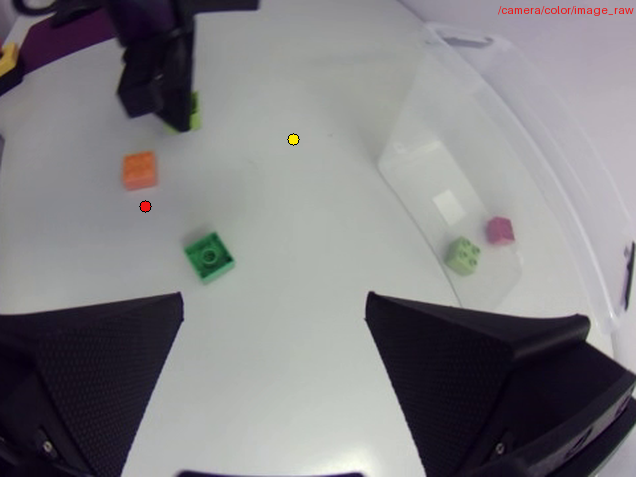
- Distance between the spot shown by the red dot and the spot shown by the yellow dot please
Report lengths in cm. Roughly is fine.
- Around 17 centimeters
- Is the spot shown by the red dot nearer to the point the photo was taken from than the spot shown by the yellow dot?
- Yep
